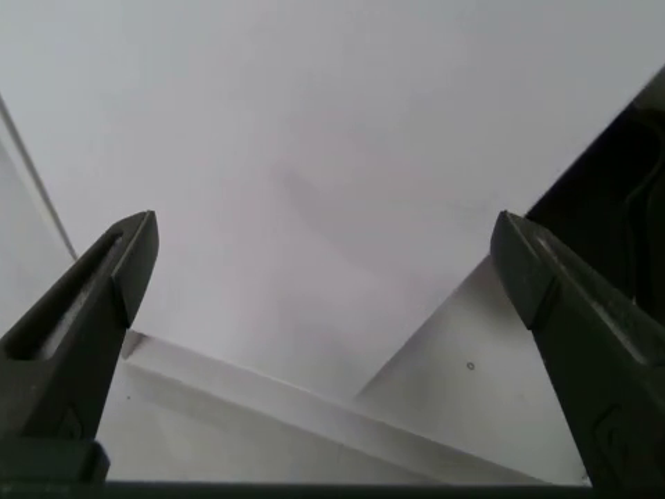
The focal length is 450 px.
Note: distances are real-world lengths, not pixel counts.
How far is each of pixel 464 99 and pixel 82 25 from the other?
0.149 meters

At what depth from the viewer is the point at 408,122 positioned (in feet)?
0.565

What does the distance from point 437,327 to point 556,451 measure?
17.6 centimetres

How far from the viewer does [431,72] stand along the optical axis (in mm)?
154

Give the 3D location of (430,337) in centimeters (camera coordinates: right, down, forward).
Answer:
(11.2, 10.2, 53.4)

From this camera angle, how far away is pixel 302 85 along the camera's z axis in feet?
0.554

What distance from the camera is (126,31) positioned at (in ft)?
0.549

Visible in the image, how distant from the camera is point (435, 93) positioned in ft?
0.524

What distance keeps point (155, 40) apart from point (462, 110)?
0.385 ft

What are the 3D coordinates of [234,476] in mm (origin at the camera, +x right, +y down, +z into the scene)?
(-120, 278, 546)

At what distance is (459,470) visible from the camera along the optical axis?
1.923ft

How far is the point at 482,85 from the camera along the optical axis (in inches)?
6.02

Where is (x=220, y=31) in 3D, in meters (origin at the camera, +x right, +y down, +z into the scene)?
(-0.040, -0.078, 0.158)

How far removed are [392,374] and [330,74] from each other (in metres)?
0.406

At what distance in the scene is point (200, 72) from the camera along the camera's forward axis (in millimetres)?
175

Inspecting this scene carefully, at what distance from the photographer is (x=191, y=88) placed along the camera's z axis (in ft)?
0.596

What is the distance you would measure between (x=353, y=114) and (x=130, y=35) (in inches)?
3.62
